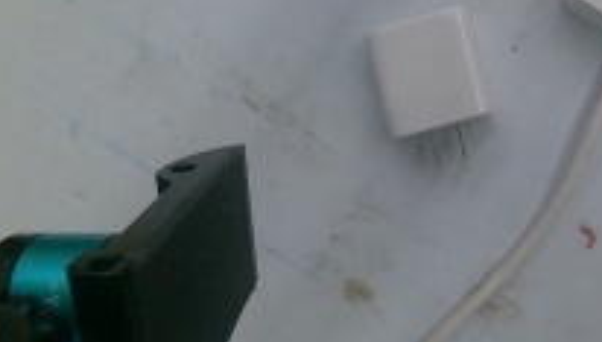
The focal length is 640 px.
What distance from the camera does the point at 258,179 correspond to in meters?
0.317

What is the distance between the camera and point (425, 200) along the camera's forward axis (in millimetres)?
293

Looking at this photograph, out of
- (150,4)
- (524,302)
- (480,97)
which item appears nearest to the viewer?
(480,97)

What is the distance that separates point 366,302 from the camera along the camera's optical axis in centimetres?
30.5

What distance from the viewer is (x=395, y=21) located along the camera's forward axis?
29.2cm

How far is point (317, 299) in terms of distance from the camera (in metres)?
0.312

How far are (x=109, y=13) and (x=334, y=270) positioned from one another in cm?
16.8

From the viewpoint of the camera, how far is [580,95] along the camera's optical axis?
0.885ft

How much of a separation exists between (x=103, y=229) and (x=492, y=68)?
20.9 centimetres

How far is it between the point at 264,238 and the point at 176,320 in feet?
0.767

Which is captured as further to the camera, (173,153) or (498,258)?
(173,153)

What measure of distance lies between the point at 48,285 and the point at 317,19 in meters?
0.239

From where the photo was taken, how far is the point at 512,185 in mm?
281

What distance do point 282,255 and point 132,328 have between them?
24.1cm

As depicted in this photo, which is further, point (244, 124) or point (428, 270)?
point (244, 124)

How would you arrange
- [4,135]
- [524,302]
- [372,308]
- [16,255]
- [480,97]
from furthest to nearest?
1. [4,135]
2. [372,308]
3. [524,302]
4. [480,97]
5. [16,255]

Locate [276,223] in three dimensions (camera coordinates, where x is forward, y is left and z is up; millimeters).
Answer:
(316, 11, -26)

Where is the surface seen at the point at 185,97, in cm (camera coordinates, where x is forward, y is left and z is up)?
(32.5, 5.4, 3.5)

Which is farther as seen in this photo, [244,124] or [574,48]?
[244,124]

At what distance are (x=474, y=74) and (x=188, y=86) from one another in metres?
0.141

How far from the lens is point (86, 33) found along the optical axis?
1.110 ft

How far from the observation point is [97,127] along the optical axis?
0.340 meters

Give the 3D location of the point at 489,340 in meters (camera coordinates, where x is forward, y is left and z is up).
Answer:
(0.288, -0.089, -0.080)
